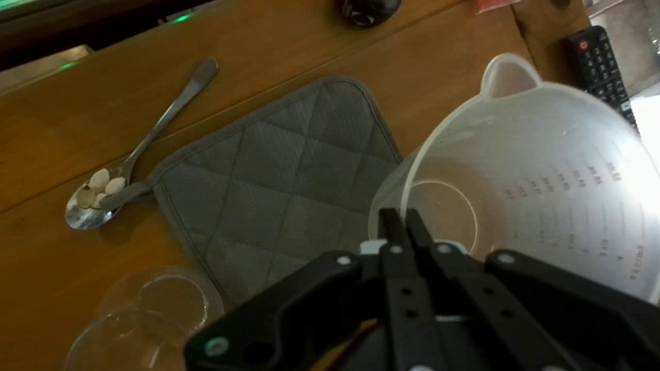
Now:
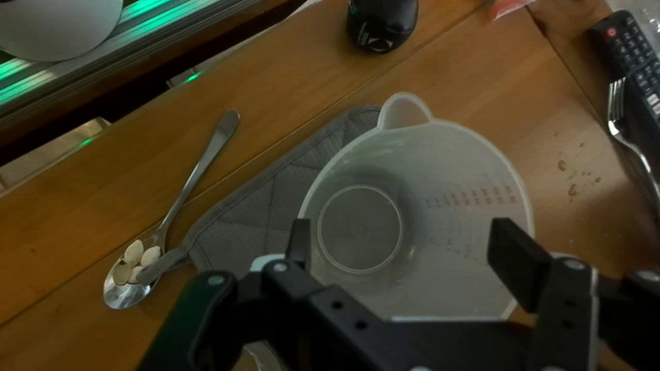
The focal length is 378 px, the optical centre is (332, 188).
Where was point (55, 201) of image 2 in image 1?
[28, 119]
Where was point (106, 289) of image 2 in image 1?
[68, 210]
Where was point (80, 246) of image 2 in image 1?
[48, 165]
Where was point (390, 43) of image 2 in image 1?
[371, 19]
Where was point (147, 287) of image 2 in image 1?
[108, 214]
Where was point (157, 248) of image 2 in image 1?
[121, 179]
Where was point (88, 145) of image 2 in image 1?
[66, 70]
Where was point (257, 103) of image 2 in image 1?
[236, 57]
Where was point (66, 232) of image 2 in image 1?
[35, 150]
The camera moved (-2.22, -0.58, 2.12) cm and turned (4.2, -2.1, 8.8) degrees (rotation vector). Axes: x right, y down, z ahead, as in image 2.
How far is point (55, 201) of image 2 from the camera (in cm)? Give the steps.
Same point in image 1: (28, 119)
Lens distortion: small
Without the rotation = (28, 119) rotated by (-4.2, 2.1, -8.8) degrees = (47, 193)
Parallax in x = 47 - 55 = -8 px, too small to triangulate
Estimated depth ≈ 28.6 cm
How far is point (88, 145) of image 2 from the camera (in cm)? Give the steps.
Same point in image 1: (66, 70)
Lens distortion: small
Without the rotation = (66, 70) rotated by (-4.2, 2.1, -8.8) degrees = (78, 141)
Parallax in x = 78 - 88 = -10 px
Pixels from centre = 78 - 332 = -254 px
Depth = (focal length × move right - pixels from centre × move ahead) / parallax = (378 × (-2.22) - (-254) × 2.12) / (-10) = (-839.16 - (-538.48)) / (-10) = -300.68 / (-10) = 30.1 cm
